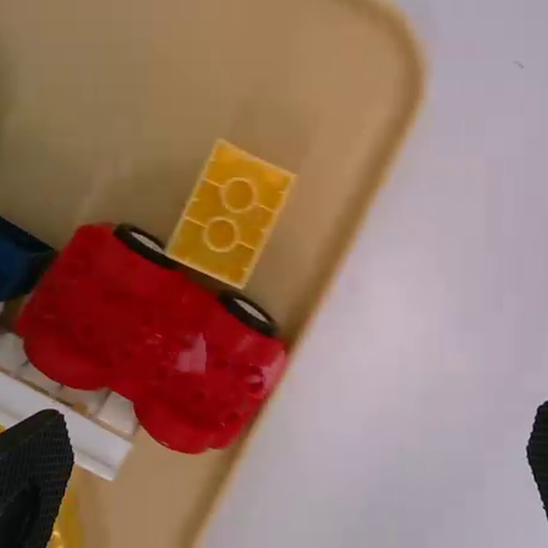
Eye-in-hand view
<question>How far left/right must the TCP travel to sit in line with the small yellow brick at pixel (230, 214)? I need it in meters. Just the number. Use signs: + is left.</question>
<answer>0.026</answer>
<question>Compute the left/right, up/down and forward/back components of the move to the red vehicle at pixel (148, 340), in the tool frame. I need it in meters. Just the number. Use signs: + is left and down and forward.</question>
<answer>(0.057, 0.033, 0.077)</answer>
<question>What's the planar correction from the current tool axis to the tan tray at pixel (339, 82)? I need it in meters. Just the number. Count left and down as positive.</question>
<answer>(-0.016, -0.051)</answer>
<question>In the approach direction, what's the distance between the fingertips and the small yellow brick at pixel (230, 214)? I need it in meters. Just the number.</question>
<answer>0.100</answer>
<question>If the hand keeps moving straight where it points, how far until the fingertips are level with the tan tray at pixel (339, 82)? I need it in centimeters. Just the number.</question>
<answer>14.1</answer>
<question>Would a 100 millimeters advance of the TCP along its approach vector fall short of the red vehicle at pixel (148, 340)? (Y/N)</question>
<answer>N</answer>
